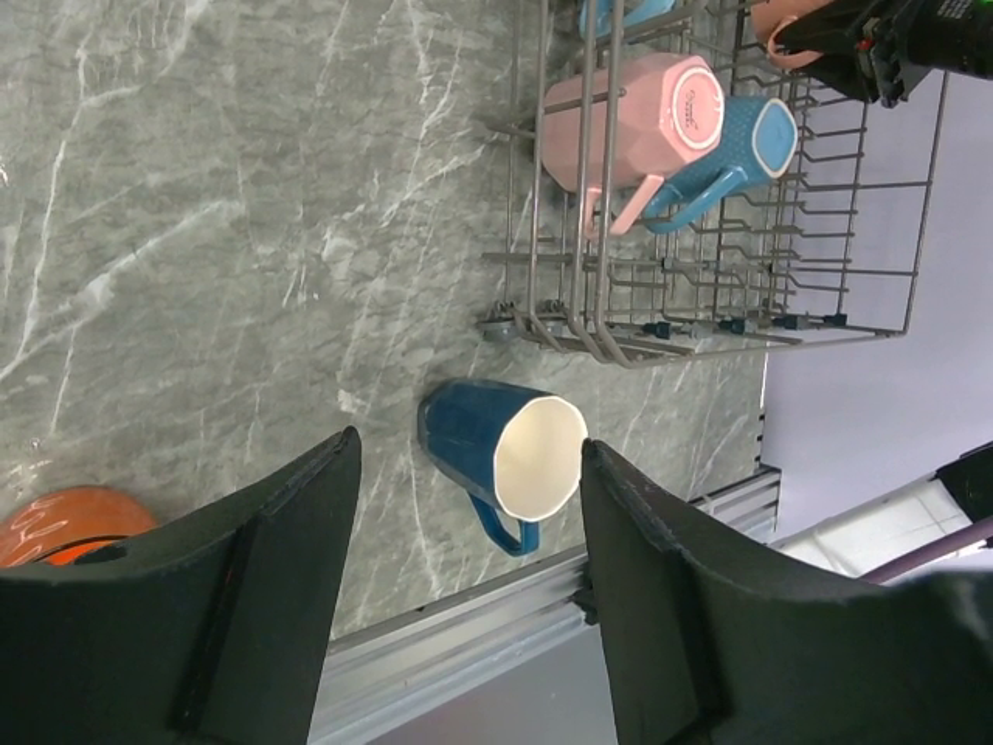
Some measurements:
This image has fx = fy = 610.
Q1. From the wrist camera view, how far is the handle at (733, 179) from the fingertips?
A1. About 0.386 meters from the handle at (733, 179).

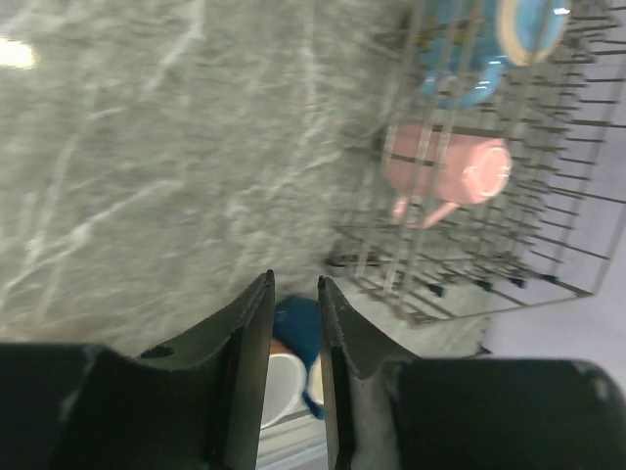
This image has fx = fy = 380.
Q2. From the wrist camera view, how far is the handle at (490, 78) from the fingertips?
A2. About 0.306 meters from the handle at (490, 78).

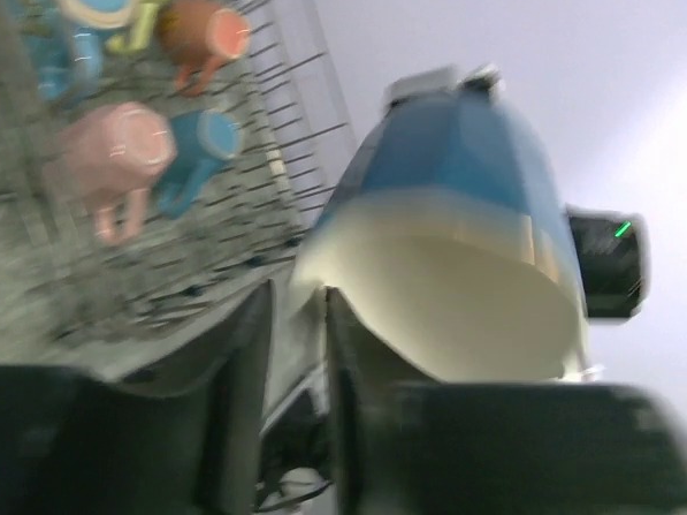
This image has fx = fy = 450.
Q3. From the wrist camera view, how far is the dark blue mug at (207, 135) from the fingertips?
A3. About 0.359 meters from the dark blue mug at (207, 135).

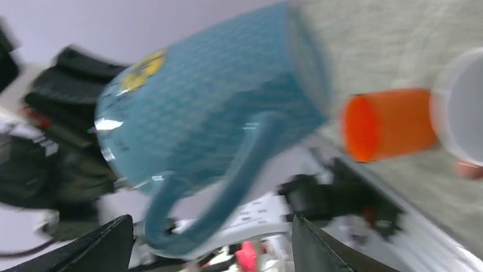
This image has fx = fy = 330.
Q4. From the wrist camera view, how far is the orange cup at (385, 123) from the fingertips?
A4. About 0.304 meters from the orange cup at (385, 123).

